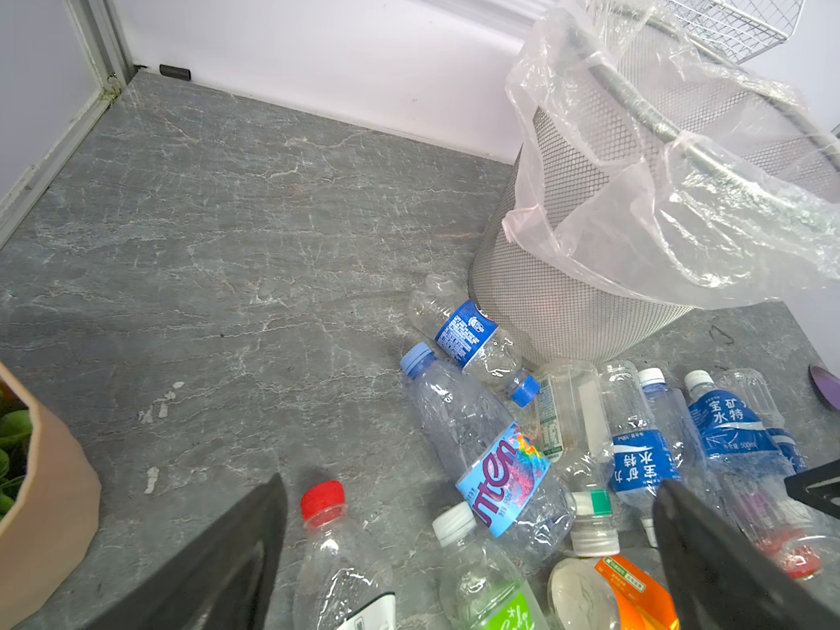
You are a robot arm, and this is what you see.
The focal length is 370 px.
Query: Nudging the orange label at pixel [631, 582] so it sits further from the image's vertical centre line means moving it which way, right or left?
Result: right
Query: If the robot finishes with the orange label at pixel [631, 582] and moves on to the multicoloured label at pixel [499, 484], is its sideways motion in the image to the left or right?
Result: left
